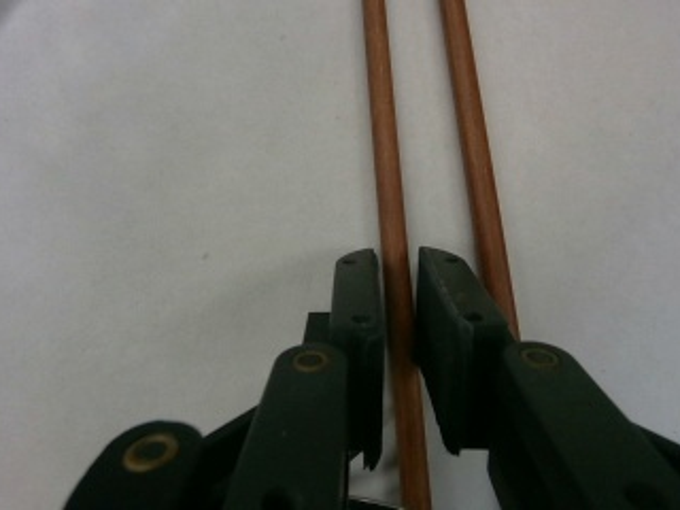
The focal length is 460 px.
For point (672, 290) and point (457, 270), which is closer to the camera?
point (457, 270)

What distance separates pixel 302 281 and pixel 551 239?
0.203 feet

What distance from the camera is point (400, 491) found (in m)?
0.098

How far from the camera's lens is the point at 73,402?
11.0 cm

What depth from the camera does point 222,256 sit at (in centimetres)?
11.1

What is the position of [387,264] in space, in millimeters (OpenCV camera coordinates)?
(10, 2, 99)

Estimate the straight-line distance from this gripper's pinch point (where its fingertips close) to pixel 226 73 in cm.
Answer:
6.7

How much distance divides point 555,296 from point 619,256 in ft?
0.063

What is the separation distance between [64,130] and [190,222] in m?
0.037

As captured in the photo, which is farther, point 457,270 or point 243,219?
point 243,219

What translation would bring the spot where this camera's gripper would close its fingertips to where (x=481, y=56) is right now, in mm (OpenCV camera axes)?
(21, -57, 0)

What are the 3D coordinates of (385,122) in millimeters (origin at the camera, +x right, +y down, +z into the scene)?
(11, -32, 110)

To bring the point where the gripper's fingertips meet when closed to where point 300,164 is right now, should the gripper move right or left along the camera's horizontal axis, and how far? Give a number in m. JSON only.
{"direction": "left", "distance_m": 0.024}

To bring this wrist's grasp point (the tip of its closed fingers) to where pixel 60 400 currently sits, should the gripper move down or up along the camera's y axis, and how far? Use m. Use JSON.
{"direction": "down", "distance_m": 0.027}

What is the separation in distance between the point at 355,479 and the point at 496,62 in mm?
103

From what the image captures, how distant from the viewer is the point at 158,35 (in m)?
0.113

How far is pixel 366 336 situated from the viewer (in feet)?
0.226

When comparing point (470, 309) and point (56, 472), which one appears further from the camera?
point (56, 472)

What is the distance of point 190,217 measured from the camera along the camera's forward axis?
112mm

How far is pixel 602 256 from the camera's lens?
0.365 feet

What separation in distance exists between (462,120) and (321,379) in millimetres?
77

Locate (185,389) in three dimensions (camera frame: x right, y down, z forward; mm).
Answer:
(-36, 32, 110)

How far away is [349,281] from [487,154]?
5.2 cm

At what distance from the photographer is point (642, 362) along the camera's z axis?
0.110m

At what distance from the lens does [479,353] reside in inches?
2.71
